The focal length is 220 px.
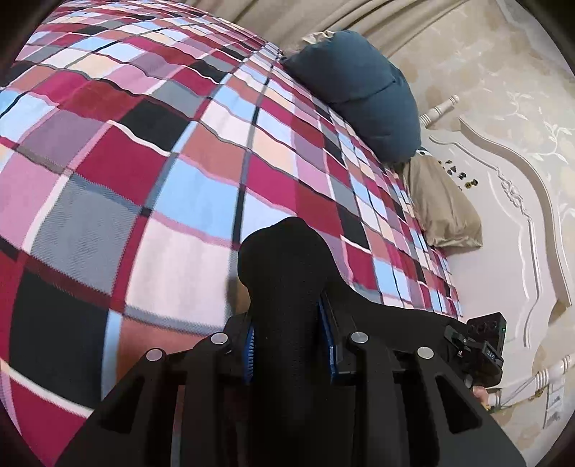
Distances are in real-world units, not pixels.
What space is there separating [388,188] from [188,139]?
0.56 metres

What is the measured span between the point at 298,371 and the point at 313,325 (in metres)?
0.02

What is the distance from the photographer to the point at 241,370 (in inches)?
2.47

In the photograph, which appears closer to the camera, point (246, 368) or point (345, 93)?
point (246, 368)

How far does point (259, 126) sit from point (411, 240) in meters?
0.46

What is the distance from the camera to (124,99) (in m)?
0.13

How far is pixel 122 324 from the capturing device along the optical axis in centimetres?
8.4

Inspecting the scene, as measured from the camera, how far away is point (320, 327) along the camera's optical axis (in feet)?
0.32

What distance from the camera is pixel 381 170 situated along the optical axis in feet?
2.08

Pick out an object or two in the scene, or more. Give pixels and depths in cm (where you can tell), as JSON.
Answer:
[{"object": "beige pillow", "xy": [442, 208], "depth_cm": 62.9}, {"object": "dark blue pillow", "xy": [359, 90], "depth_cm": 51.6}, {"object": "black pants", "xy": [288, 280], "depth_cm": 10.5}, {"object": "white headboard", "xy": [521, 216]}, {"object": "plaid bedspread", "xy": [151, 172], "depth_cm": 13.4}]

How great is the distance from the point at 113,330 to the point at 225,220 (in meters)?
0.11

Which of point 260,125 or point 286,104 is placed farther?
point 286,104

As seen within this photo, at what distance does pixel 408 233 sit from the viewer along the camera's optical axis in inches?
20.61

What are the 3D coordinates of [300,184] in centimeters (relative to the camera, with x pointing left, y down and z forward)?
(-1.4, -7.0, 26.7)

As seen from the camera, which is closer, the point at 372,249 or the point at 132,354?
the point at 132,354

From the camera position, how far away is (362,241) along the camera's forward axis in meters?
0.31

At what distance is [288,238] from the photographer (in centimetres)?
11.8

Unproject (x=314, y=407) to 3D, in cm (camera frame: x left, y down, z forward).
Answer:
(-1.1, 7.0, 7.2)
